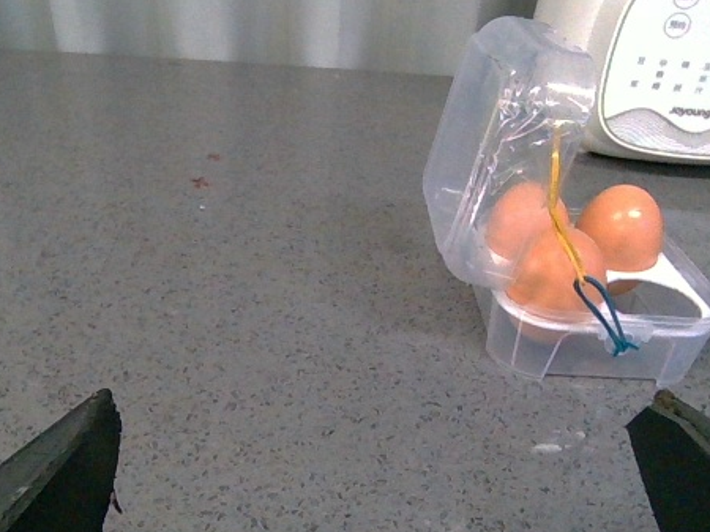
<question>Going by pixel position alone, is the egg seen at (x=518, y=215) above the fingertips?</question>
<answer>yes</answer>
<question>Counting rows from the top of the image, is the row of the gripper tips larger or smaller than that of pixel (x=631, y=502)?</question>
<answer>smaller</answer>
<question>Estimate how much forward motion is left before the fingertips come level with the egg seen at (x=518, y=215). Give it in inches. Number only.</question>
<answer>5.8</answer>
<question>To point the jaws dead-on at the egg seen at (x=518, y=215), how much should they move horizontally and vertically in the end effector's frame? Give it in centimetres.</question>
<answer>6.9 to the right, 3.1 down</answer>
